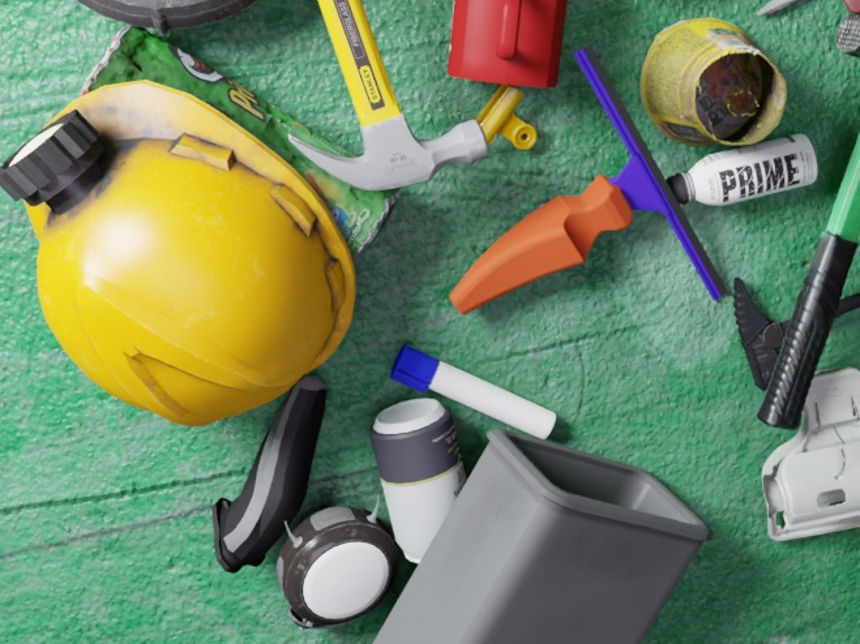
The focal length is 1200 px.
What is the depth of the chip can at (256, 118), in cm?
85.2
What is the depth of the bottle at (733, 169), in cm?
93.1
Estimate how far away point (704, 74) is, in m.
0.829
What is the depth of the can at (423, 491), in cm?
92.6
